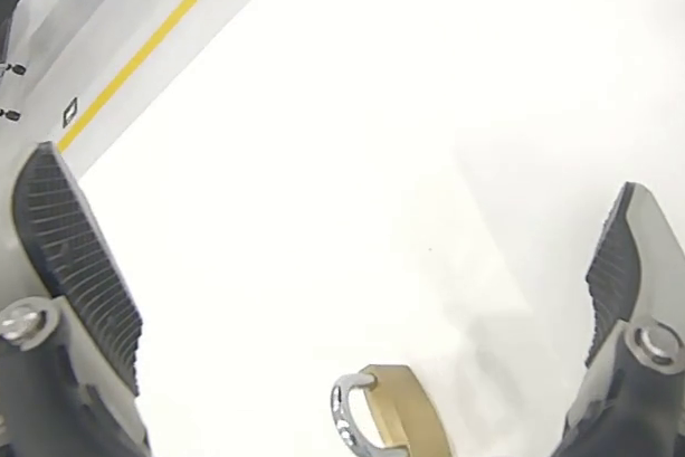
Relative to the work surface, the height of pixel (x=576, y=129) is zero centimetres.
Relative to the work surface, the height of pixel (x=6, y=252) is twenty centimetres.
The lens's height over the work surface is twenty-three centimetres.
